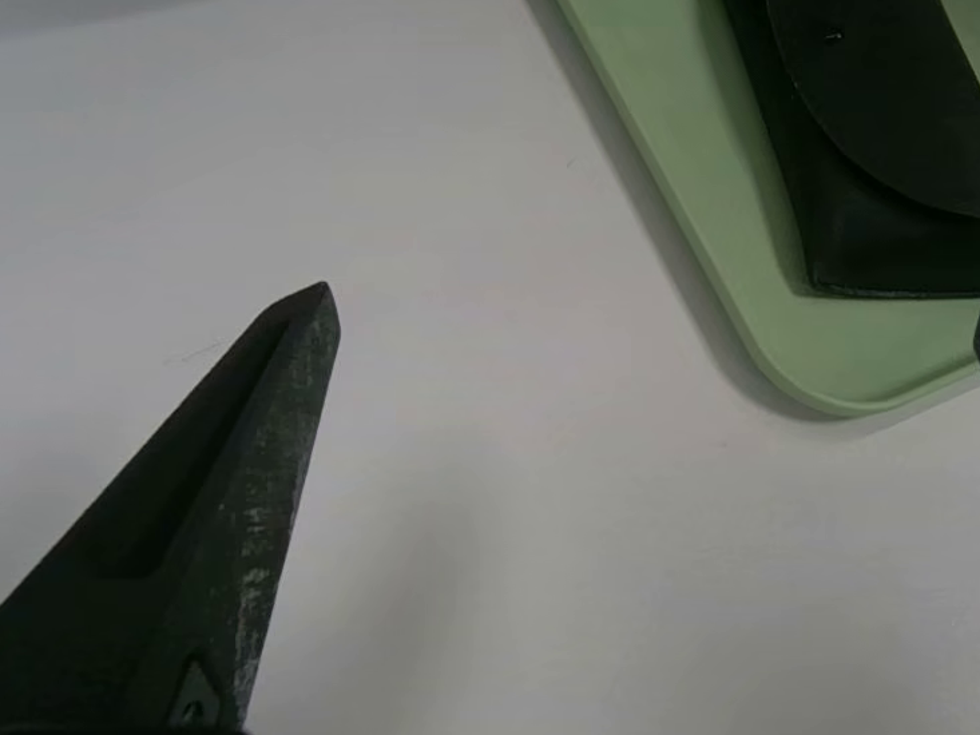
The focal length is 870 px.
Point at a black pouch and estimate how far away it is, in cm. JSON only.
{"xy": [905, 181], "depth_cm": 25.7}
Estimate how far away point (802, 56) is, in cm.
27.7
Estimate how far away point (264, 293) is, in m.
0.252
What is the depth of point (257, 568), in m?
0.090
